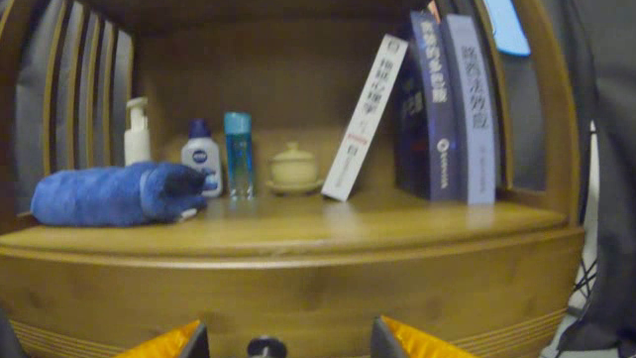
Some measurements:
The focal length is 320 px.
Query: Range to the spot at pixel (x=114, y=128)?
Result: 0.456m
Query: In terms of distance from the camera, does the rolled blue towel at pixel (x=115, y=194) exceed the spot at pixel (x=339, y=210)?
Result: nope
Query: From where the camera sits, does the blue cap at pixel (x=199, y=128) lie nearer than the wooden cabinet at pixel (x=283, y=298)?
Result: nope
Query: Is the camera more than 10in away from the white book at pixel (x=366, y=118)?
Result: yep
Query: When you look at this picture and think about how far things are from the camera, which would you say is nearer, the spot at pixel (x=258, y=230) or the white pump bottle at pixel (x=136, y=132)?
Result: the spot at pixel (x=258, y=230)
